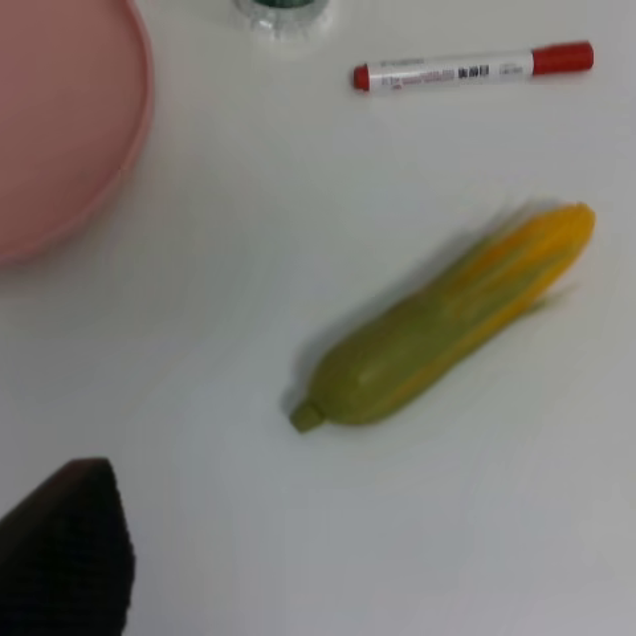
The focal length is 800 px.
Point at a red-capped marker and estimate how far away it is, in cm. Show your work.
Location: (558, 58)
Endpoints: (352, 80), (592, 56)
Apparent size = √((592 - 352)² + (80 - 56)²) = 241 px
Physical size ≈ 15.1 cm
Distance = focal length · physical size / apparent size = 800 · 15.1 / 241 = 50.1 cm
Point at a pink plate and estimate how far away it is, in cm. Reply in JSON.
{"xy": [52, 92], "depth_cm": 45.1}
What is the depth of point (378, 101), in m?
0.504
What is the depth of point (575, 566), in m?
0.428
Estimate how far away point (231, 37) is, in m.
0.504
